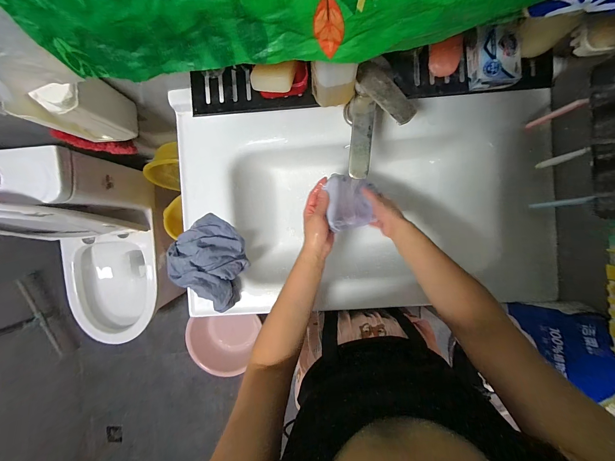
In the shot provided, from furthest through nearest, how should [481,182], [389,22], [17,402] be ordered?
1. [17,402]
2. [481,182]
3. [389,22]

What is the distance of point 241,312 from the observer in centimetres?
60.1

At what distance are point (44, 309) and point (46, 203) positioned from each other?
0.86m

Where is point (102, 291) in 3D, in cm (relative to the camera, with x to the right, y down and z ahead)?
(-85.7, 25.5, 110.0)

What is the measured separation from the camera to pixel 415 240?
0.47m

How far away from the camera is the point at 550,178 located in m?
0.55

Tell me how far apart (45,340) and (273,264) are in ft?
4.25

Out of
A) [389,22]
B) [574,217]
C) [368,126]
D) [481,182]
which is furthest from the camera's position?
[481,182]

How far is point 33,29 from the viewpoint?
0.677 feet

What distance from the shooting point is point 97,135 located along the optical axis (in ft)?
1.89

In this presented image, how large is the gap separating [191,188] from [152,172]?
1.316 ft

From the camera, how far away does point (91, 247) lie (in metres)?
1.07

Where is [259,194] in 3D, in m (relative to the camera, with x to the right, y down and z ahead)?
(-0.124, -0.094, 0.685)

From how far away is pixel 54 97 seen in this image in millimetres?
434

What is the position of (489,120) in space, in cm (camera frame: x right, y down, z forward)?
(39.1, -23.8, 56.6)

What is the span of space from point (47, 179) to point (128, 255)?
60.0 centimetres

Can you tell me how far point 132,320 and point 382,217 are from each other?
3.884 ft

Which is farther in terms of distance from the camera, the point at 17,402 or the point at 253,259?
the point at 17,402

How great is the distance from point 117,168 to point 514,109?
3.495 ft

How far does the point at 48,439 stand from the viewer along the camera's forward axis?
1246mm

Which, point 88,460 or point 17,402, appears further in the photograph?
point 88,460

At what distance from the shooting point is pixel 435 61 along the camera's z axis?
1.353 feet

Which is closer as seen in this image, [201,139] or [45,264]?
[201,139]
